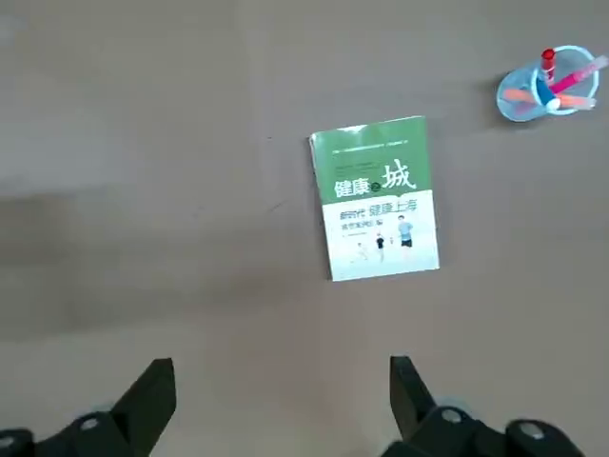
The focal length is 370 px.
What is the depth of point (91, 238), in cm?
63.9
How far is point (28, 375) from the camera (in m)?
0.680
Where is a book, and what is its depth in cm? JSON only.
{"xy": [373, 176], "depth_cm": 57.4}
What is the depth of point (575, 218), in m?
0.621
